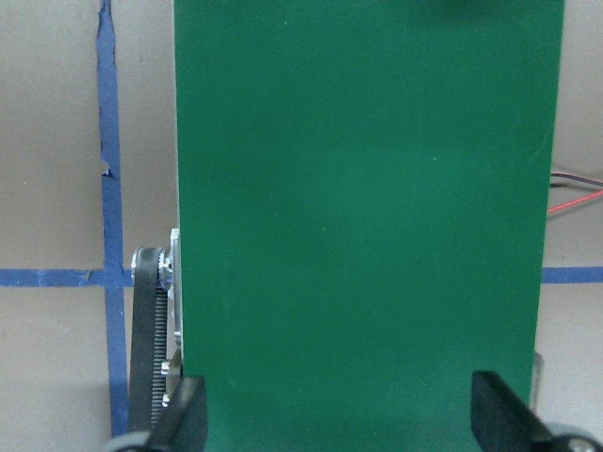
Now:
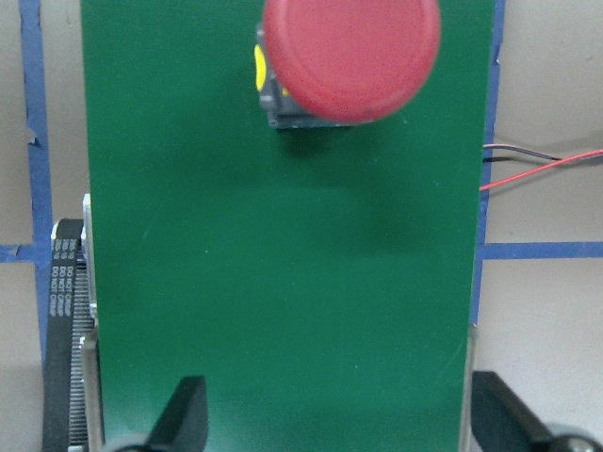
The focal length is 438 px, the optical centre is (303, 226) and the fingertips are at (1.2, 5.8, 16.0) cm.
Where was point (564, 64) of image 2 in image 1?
out of view
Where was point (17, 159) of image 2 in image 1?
[91, 189]
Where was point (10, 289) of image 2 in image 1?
[81, 312]
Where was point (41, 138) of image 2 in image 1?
[115, 169]
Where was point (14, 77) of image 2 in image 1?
[90, 112]
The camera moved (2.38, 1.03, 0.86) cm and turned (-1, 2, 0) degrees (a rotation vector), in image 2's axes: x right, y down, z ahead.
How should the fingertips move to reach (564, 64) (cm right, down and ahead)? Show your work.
In image 1: out of view, so can't triangulate
Depth ≈ 24.7 cm
Right of the camera = (x − centre x) × depth / focal length = (564 − 303) × 24.7 / 438 = 14.7 cm
Down from the camera = (y − centre y) × depth / focal length = (64 − 226) × 24.7 / 438 = -9.1 cm
Offset = (right, down, depth) − fingertips = (14.7, -9.1, 24.7) − (1.2, 5.8, 16.0) = (13.5, -14.9, 8.7) cm
Would closing now pinch that exact spot? no
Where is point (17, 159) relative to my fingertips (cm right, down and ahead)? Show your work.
In image 1: (91, 189)
Lens distortion: small
Corrected for the turn = (91, 189) rotated by (1, -2, 0) degrees = (71, 181)
Parallax in x = 71 − 17 = 54 px
Pixels from centre = 71 − 303 = -232 px
Depth = (focal length × move right − pixels from centre × move ahead) / parallax = (438 × 2.38 − (-232) × 0.86) / 54 = (1042.44 − (-199.52)) / 54 = 1241.96 / 54 = 23.0 cm
Right of the camera = (x − centre x) × depth / focal length = (17 − 303) × 23.0 / 438 = -15.0 cm
Down from the camera = (y − centre y) × depth / focal length = (159 − 226) × 23.0 / 438 = -3.5 cm
Offset = (right, down, depth) − fingertips = (-15.0, -3.5, 23.0) − (1.2, 5.8, 16.0) = (-16.2, -9.3, 7.0) cm
Would closing now pinch that exact spot? no
